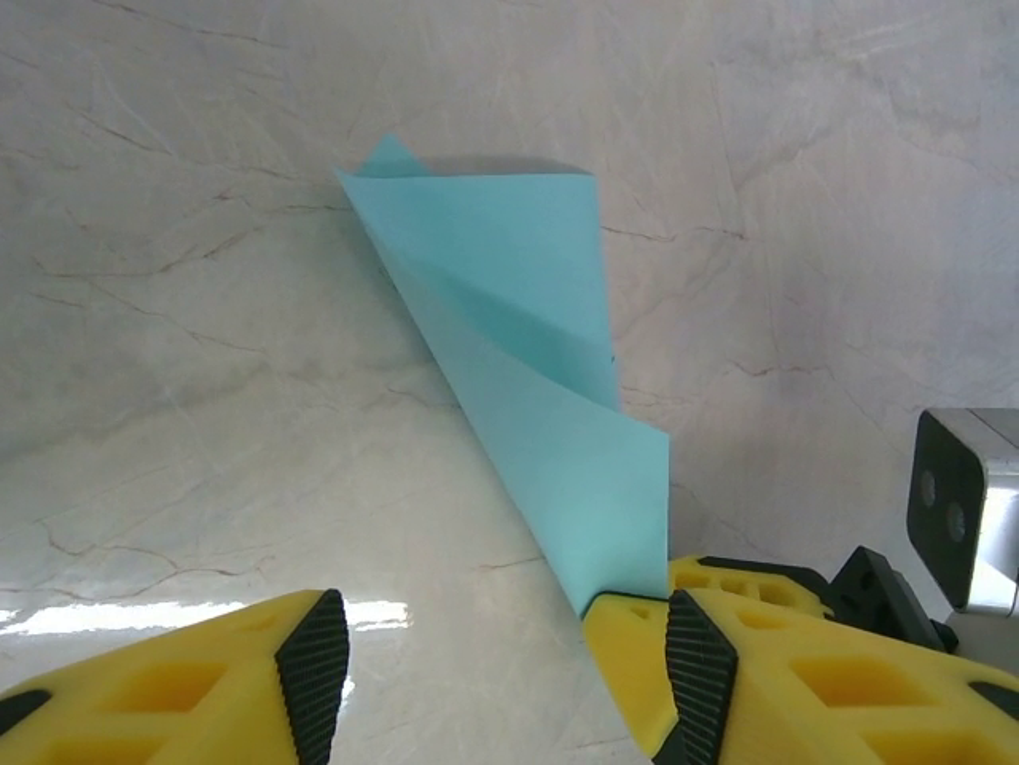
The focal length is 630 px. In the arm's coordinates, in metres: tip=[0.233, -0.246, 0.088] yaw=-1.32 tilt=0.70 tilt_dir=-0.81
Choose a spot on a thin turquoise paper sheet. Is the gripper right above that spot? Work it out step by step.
Thin turquoise paper sheet: at (489, 255)
Going straight down, the gripper lands at: (328, 500)
Gap right in the image ≈ 0.045 m
Gap up in the image ≈ 0.060 m
Image right, in the arm's axes = (cos(yaw), sin(yaw)) = (cos(-1.32), sin(-1.32)) = (0.248, -0.969)
Image up, in the arm's axes = (-sin(yaw), cos(yaw)) = (0.969, 0.248)
Move = gap right * image right + gap up * image up = 0.045 * (0.248, -0.969) + 0.060 * (0.969, 0.248) = (0.069, -0.029) m
New position = tip + move = (0.233, -0.246) + (0.069, -0.029) = (0.302, -0.275) m
Distance to move = sqrt(0.069^2 + (-0.029)^2) = 0.075 m
Lined up (within 0.02 m)? 0.075 >= 0.02, so no
